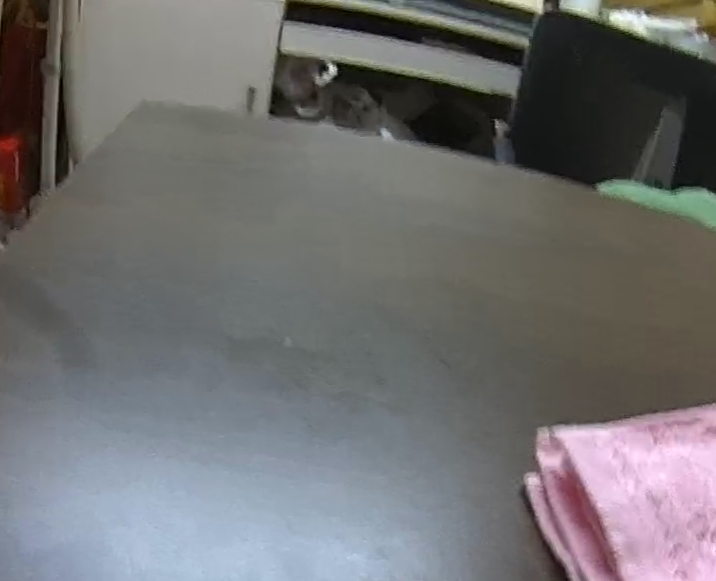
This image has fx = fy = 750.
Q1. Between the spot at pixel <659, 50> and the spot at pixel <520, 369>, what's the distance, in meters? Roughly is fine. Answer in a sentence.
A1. The distance of the spot at pixel <659, 50> from the spot at pixel <520, 369> is about 1.30 m.

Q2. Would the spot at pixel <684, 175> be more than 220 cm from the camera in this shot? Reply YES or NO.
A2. NO

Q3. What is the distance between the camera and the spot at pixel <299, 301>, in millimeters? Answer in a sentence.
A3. In this image, the depth of the spot at pixel <299, 301> is roughly 326 mm.

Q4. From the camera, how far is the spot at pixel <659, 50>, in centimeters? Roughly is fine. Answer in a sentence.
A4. Seen from the camera, the spot at pixel <659, 50> lies at a depth of 137 cm.

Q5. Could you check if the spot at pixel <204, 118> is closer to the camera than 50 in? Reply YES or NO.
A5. YES

